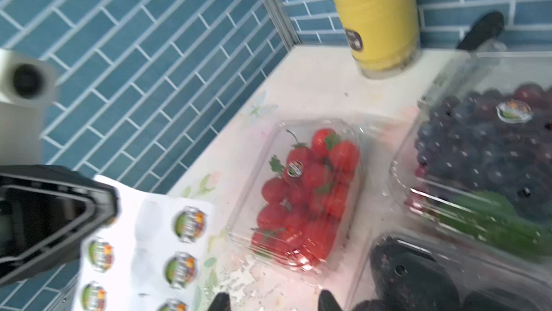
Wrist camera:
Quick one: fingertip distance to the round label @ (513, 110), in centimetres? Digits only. 27.4
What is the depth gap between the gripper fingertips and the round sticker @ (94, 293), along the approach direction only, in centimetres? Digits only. 4.0
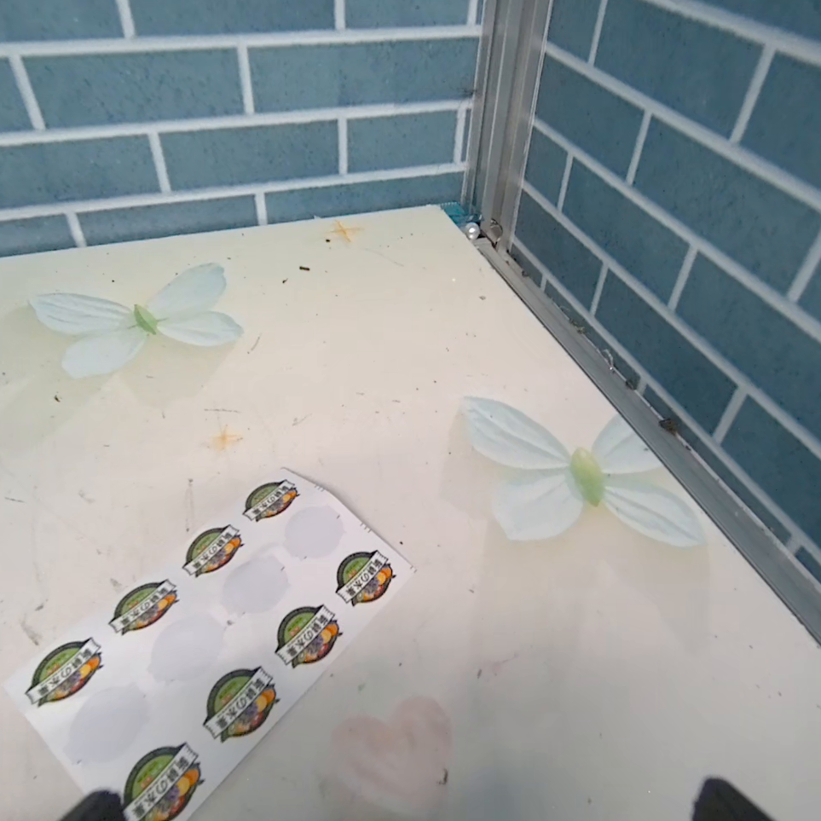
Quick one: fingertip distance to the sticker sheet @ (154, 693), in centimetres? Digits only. 11.6
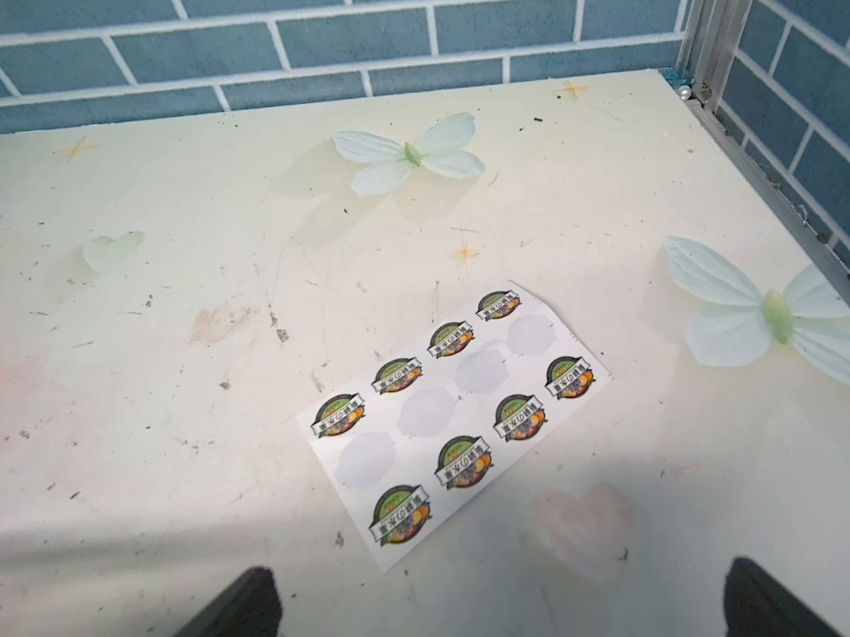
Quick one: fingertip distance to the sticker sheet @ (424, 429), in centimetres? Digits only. 9.9
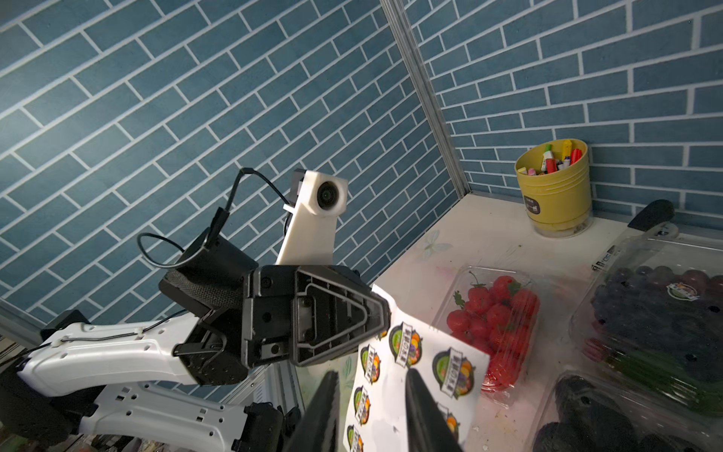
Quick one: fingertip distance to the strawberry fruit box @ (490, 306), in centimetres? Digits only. 41.6
